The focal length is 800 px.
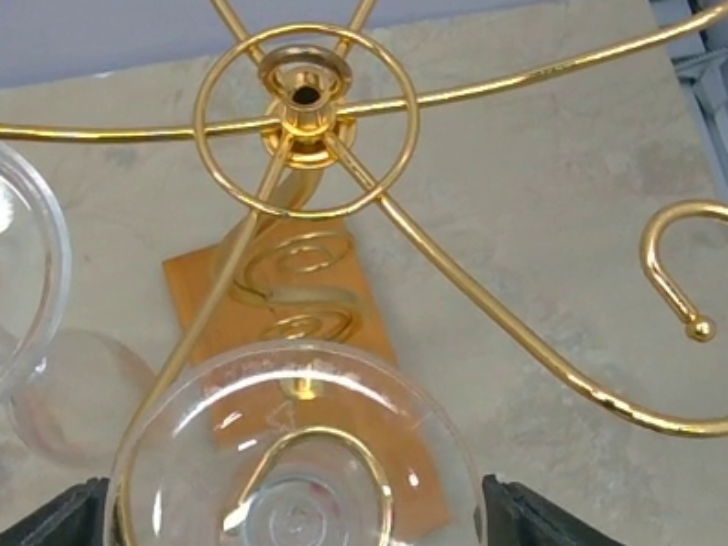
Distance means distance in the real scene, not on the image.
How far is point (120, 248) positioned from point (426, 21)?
11.01 inches

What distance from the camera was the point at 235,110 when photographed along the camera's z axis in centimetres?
56.9

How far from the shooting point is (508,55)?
23.59 inches

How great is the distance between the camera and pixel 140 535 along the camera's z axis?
0.15m

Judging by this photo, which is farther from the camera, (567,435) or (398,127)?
(398,127)

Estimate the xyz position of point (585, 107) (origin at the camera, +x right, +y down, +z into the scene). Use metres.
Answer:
(0.157, -0.117, 0.588)

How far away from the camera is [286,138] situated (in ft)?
0.66

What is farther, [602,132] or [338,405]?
[602,132]

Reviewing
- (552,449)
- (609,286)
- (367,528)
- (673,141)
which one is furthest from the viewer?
(673,141)

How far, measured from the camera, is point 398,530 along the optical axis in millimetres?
150

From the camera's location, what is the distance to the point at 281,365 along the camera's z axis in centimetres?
15.8

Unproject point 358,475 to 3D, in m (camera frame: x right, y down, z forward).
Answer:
(-0.001, 0.040, 0.154)

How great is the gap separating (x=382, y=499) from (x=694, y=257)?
45.9 centimetres

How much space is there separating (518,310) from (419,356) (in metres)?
0.07

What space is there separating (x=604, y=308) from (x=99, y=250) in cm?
33.7

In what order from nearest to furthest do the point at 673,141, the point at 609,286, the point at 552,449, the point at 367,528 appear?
the point at 367,528 < the point at 552,449 < the point at 609,286 < the point at 673,141

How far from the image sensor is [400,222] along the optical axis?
0.668 feet

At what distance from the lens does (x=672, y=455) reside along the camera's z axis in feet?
1.65

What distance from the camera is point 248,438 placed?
0.506 feet

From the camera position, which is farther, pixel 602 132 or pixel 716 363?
pixel 602 132

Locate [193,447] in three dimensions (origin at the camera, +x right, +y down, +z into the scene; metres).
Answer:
(-0.034, 0.034, 0.152)

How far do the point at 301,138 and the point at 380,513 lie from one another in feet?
0.32
